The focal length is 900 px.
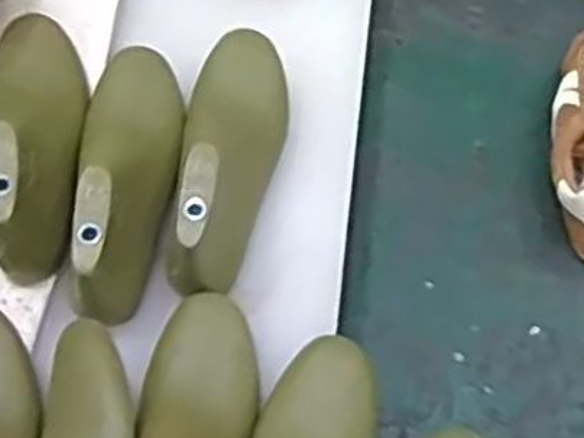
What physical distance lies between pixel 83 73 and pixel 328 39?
0.731 ft

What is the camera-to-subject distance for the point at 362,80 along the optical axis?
0.83 meters

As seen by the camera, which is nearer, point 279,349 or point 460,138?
point 279,349

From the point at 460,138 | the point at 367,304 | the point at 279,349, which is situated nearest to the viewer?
the point at 279,349

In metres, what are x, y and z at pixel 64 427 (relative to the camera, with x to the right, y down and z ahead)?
(-0.150, 0.137, 0.587)

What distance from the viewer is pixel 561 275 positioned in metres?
0.77

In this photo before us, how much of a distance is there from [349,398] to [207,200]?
17.5cm

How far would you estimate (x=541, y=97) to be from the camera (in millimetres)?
864

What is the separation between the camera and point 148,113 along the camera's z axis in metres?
0.76

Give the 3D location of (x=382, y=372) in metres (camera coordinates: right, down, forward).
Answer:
(0.071, 0.122, 0.711)

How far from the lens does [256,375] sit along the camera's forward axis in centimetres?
64.0

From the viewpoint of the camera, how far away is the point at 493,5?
0.92 metres

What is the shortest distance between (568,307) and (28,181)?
0.45 m

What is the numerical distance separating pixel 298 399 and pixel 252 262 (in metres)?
0.13

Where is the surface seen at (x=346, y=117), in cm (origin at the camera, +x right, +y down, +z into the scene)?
(4.7, -8.7, 79.8)

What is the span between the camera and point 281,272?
0.71m

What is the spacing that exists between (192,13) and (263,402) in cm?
38.0

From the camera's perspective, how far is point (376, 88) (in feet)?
2.83

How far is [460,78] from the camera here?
876mm

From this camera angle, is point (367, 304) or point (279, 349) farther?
point (367, 304)

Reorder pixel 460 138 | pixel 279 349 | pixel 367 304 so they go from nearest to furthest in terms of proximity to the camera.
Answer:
1. pixel 279 349
2. pixel 367 304
3. pixel 460 138

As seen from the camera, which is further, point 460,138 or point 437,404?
point 460,138

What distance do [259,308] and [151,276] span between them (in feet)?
0.30
